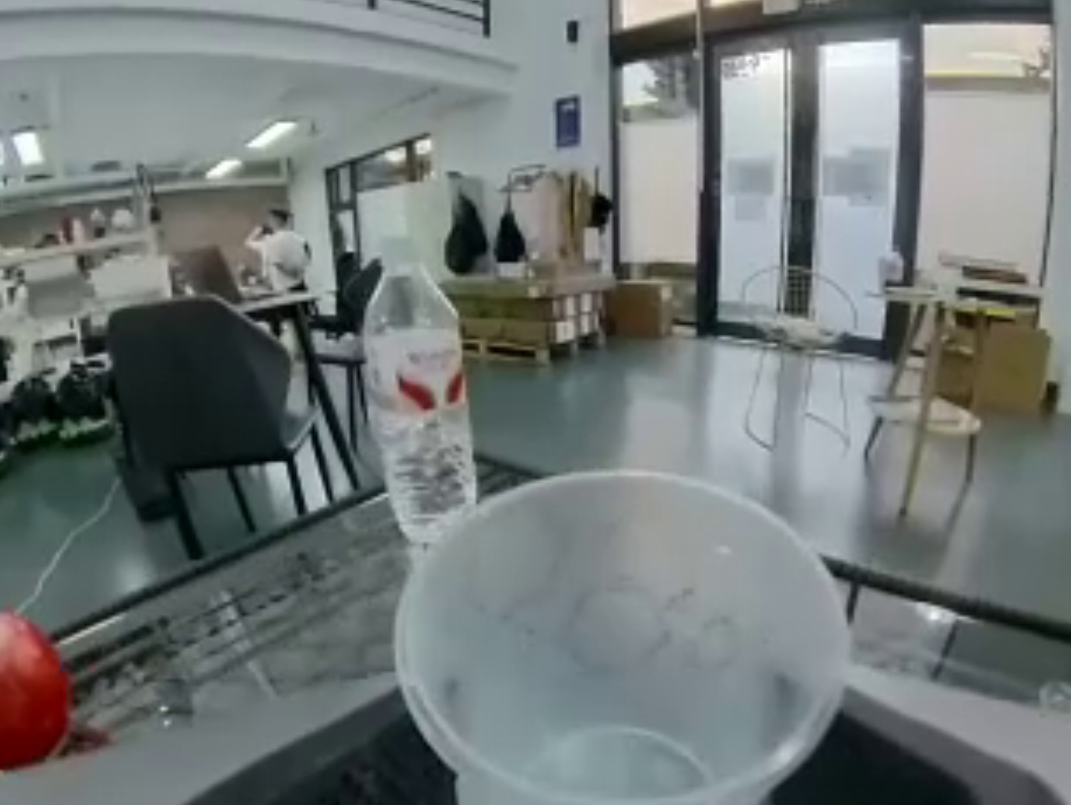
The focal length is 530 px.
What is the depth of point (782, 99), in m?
3.490
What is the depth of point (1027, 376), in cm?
260.5
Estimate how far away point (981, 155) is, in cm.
284.5
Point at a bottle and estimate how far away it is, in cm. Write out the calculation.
Pixel: (418, 365)
Edge pixels: (372, 400), (462, 391)
Size in pixels = √((462 − 372)² + (400 − 391)²) = 90 px
True size ≈ 6.3 cm
Depth = focal length × true size / size in pixels = 530 × 6.3 / 90 = 37.1 cm
